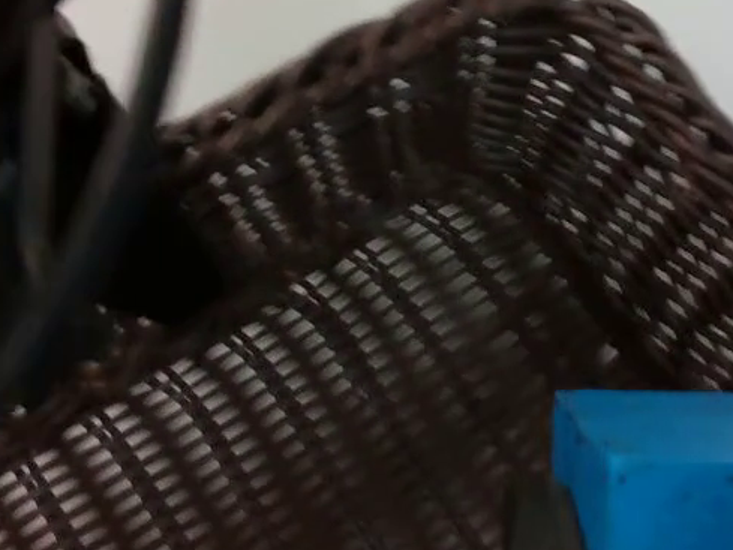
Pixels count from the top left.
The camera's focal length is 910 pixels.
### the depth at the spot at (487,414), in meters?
0.300

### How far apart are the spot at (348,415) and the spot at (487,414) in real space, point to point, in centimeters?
4.6

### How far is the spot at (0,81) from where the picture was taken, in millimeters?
186

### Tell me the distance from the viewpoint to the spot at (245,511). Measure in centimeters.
29.1

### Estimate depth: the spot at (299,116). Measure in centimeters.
25.3

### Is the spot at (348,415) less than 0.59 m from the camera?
yep

